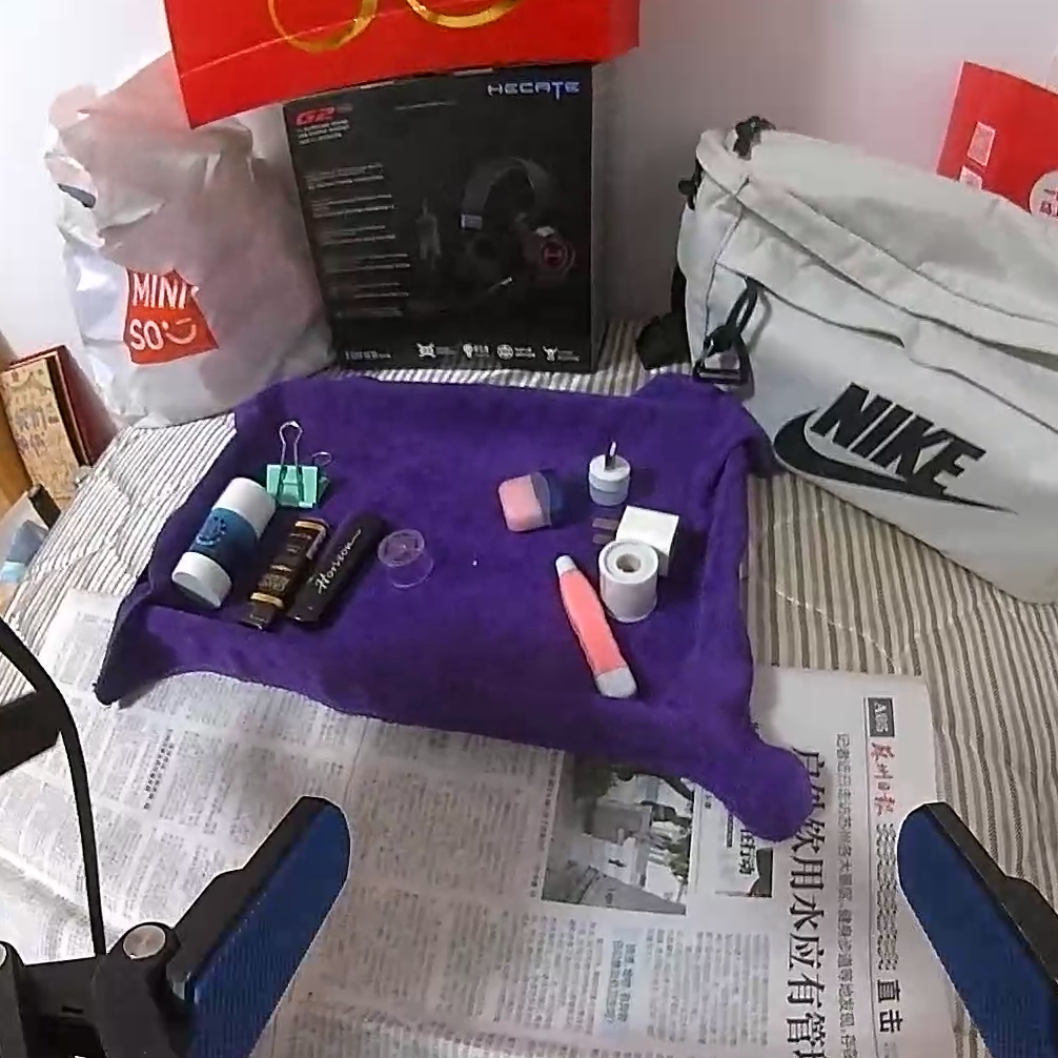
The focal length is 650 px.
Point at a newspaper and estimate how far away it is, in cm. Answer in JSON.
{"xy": [578, 1021], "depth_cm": 21.6}
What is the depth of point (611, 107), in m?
0.34
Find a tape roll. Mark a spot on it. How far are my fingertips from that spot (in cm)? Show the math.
Where the fingertips would meet: at (630, 796), depth ≈ 12.9 cm
Tape roll: at (625, 565), depth ≈ 31.9 cm
Forward = object depth − fingertip depth = 31.9 − 12.9 = 19.0 cm
Right of the fingertips ≈ -0.1 cm
Down from the fingertips ≈ -6.3 cm
Total distance = √(forward² + right² + down²) = √(19.0² + (-0.1)² + (-6.3)²) = 20.0 cm
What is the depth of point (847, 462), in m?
0.35
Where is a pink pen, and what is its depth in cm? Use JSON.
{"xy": [608, 655], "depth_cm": 30.1}
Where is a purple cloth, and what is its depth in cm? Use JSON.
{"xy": [473, 650], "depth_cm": 31.5}
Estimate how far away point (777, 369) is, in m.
0.34
